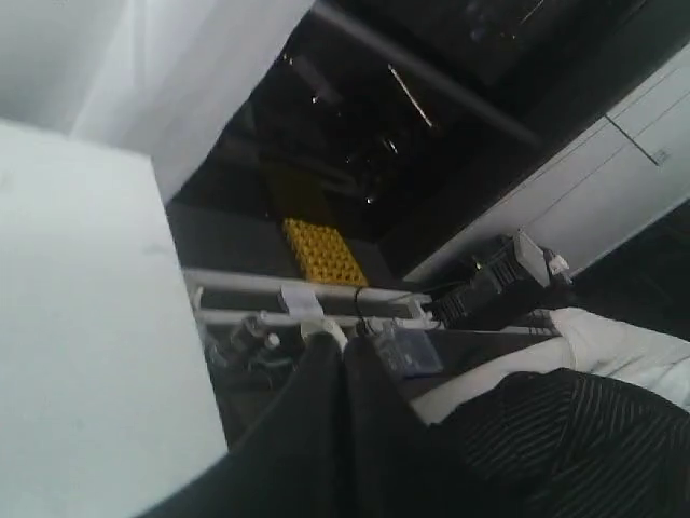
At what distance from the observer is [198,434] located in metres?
0.458

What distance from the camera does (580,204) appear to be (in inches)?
93.78

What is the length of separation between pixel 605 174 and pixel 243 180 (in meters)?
1.525

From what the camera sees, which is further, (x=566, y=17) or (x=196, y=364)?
(x=566, y=17)

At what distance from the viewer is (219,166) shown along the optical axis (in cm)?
172.5

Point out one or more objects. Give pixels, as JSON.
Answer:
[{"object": "yellow gridded crate", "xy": [325, 251]}]

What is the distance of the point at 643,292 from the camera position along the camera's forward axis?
2834mm

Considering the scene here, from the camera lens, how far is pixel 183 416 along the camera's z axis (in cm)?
46.1

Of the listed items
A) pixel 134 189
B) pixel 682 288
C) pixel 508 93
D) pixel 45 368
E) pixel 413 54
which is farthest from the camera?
pixel 682 288

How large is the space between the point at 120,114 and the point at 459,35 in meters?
1.439

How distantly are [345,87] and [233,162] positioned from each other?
503 millimetres

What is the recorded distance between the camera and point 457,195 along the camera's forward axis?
2.256 metres

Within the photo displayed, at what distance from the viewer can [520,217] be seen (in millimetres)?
2324

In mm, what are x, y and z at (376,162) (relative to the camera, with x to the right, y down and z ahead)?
(140, -315, 2261)

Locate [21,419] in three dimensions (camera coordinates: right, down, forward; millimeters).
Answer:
(-228, 129, 378)

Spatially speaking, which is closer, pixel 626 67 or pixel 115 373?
pixel 115 373

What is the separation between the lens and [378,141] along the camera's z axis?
86.05 inches

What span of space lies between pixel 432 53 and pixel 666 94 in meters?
0.954
